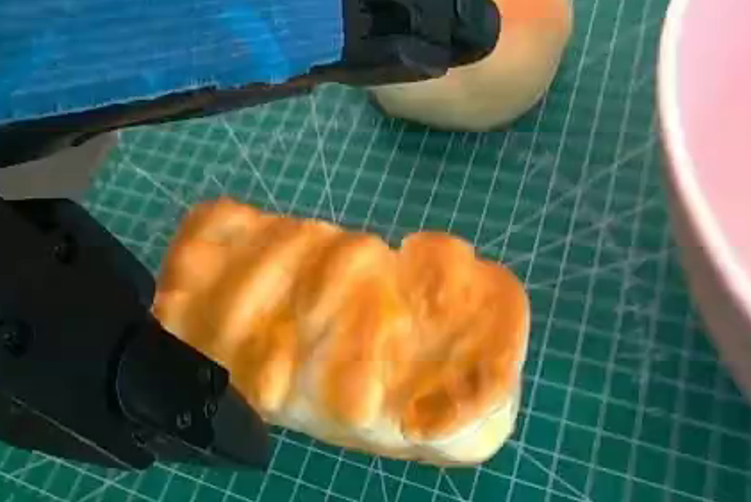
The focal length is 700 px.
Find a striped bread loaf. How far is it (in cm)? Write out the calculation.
Location: (346, 326)
Opposite edges: (323, 442), (356, 230)
Size in the image = sqrt((356 - 323)^2 + (442 - 230)^2) = 215 px
Real size ≈ 5.8 cm
Depth = focal length * real size / size in the image = 700 * 5.8 / 215 = 18.9 cm
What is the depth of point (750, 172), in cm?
18.7
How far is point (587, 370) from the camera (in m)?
0.202
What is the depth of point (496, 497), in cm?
18.9
